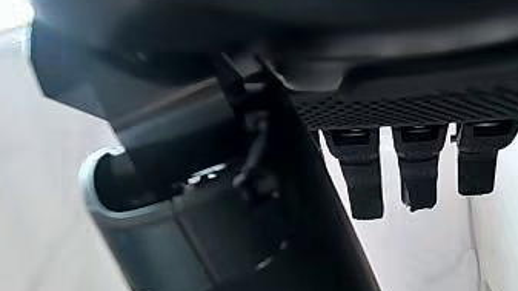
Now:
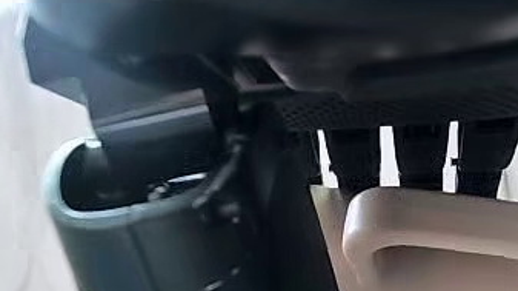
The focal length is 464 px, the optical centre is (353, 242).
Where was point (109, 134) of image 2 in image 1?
moved
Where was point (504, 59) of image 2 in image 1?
on the gripper
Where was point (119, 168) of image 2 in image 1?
on the gripper
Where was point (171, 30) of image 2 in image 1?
on the gripper
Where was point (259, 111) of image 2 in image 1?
on the gripper
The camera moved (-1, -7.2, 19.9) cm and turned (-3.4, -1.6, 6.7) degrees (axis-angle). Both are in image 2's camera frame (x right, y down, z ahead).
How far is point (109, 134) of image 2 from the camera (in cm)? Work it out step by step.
Same point in image 1: it moved, so can't triangulate
Depth ≈ 5.9 cm
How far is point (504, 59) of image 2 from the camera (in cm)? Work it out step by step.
Same point in image 1: it moves with the camera, so can't triangulate
Depth ≈ 5.2 cm
